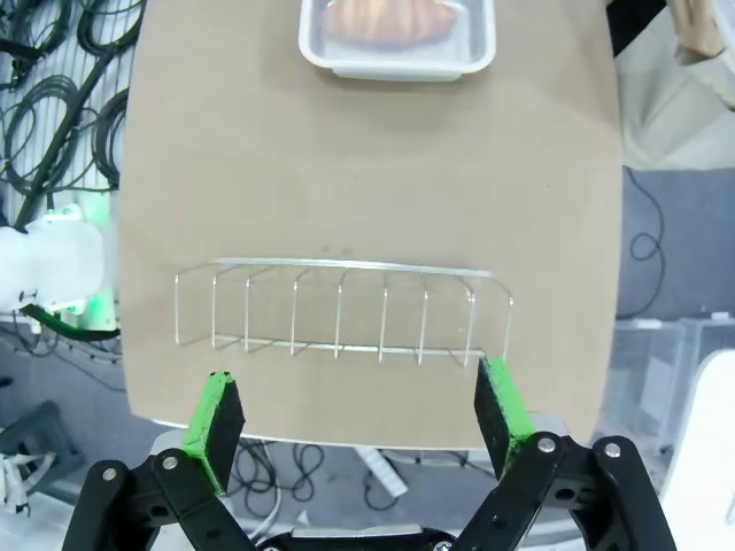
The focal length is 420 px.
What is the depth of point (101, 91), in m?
0.556
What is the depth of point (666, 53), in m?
0.317
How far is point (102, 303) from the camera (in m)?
0.604
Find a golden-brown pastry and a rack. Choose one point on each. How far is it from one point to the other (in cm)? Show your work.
Golden-brown pastry: pixel (384, 23), depth ≈ 38.1 cm
Rack: pixel (294, 304), depth ≈ 44.7 cm
Difference in the image plane ≈ 31.2 cm
Depth difference = 44.7 - 38.1 = 6.6 cm
Distance = √(difference in the image plane² + depth difference²) = √(31.2² + 6.6²) = 31.9 cm
